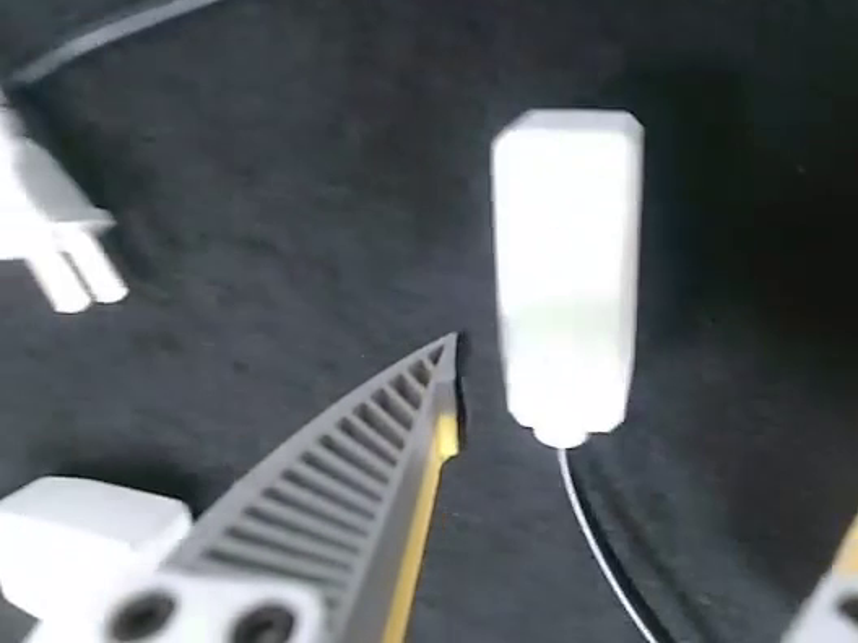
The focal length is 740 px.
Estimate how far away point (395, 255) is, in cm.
15.2
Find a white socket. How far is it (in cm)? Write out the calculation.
Position in the image: (567, 270)
Endpoints: (496, 279), (637, 279)
Size in pixels = 637 − 496 = 141 px
Physical size ≈ 2.2 cm
Distance from the camera = focal length × physical size / size in pixels = 740 × 2.2 / 141 = 11.5 cm
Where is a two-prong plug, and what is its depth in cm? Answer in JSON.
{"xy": [49, 229], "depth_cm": 15.5}
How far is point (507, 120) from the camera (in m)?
0.139
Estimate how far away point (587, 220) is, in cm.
11.0
